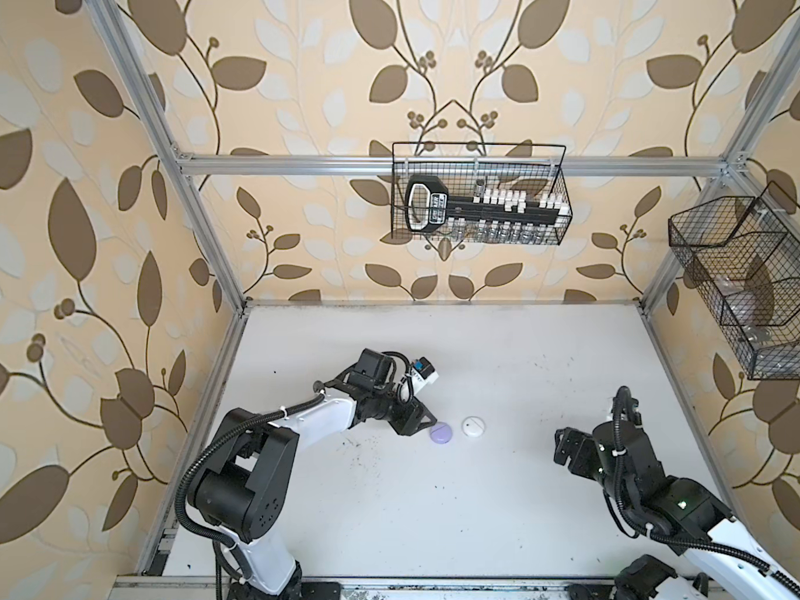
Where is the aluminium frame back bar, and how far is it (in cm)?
(185, 164), 93.2 cm
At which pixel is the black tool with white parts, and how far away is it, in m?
(430, 204), 0.847 m
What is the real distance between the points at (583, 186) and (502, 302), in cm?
37.6
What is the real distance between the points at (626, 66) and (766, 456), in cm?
79.5
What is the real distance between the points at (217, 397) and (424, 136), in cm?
77.8
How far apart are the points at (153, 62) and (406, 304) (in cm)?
76.0
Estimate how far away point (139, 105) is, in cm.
83.1
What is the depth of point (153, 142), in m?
0.885
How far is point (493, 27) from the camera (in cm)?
75.2
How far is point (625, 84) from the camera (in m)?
0.821
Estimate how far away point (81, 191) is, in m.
0.697
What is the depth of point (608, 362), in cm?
109.9
